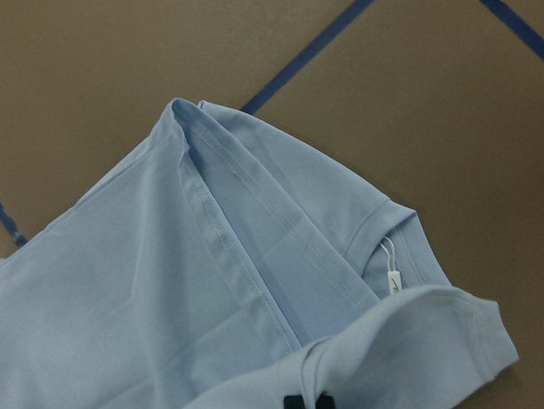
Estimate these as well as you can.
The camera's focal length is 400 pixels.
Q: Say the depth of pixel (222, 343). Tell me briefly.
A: The depth of pixel (222, 343) is 297 mm.
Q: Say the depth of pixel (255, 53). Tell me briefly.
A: The depth of pixel (255, 53) is 306 mm.
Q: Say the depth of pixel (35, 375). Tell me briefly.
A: The depth of pixel (35, 375) is 328 mm.
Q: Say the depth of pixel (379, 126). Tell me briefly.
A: The depth of pixel (379, 126) is 285 mm.
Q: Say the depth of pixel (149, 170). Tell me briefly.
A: The depth of pixel (149, 170) is 315 mm.
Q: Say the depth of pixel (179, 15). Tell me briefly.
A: The depth of pixel (179, 15) is 320 mm.
